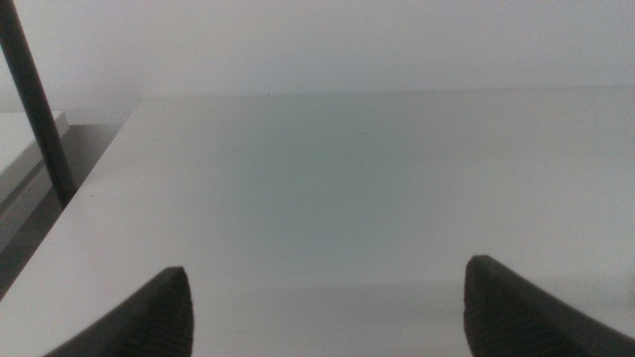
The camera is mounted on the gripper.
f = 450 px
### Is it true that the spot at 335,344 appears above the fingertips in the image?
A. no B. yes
A

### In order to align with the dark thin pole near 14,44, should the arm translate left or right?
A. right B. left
B

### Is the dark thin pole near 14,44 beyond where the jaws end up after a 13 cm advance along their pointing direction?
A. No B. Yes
B

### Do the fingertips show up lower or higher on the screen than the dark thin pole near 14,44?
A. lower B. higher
A

